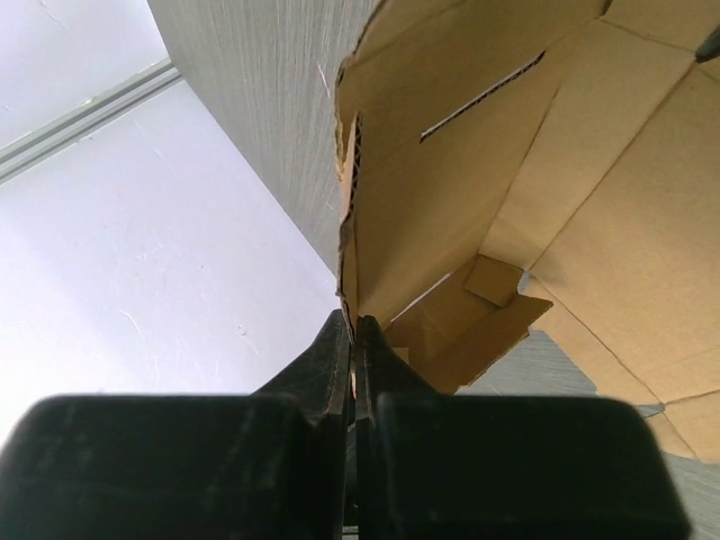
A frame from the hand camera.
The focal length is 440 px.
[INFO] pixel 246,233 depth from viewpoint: 73 centimetres
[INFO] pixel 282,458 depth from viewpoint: 4 centimetres
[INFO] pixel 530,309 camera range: 19 centimetres
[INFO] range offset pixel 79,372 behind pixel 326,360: 57 centimetres
